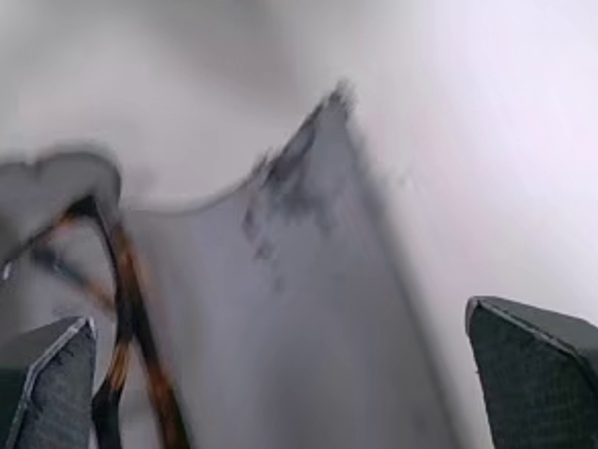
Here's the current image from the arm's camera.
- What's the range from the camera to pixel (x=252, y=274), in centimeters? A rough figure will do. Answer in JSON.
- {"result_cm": 21}
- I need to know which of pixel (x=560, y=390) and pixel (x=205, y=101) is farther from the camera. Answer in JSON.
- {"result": "pixel (x=205, y=101)"}
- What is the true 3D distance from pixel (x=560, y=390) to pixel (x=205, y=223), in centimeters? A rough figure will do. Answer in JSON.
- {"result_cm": 14}
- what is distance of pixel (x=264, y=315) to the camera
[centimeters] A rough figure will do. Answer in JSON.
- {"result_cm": 20}
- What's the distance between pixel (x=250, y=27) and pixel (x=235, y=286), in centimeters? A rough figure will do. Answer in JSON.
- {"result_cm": 10}
